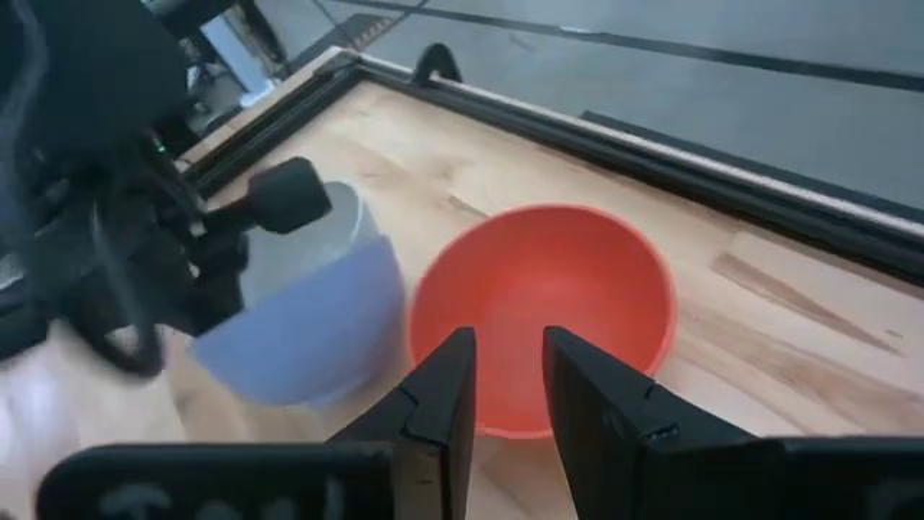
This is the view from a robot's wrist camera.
Q1. Is 'go left' good advice for getting the gripper to the black frame rail at pixel [881, 246], judging by the camera view?
A1. no

Q2. With pixel x increasing to the right, is the black frame rail at pixel [881, 246]'s x-coordinate minus the image centre's x negative or positive?
A2. positive

